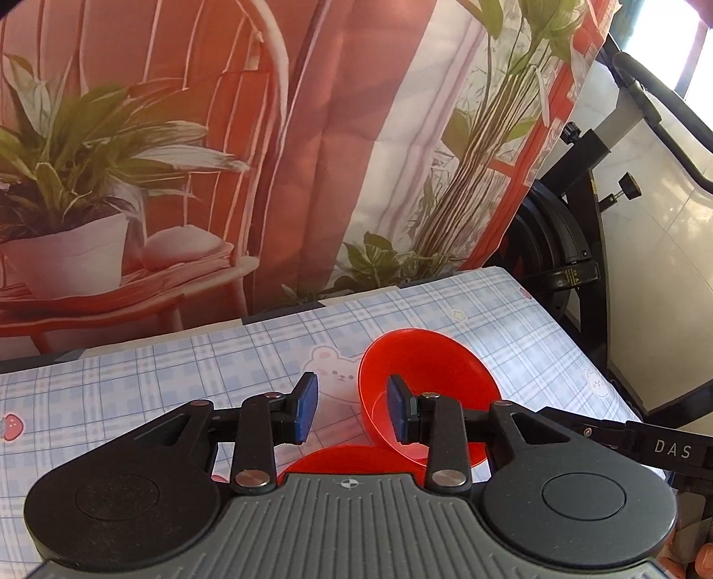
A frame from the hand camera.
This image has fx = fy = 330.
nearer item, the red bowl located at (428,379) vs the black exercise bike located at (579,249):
the red bowl
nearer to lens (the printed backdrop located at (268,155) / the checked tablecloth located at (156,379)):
the checked tablecloth
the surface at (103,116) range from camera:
16.3 cm
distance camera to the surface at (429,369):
25.5 cm
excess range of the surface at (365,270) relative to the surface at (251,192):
18.3 cm
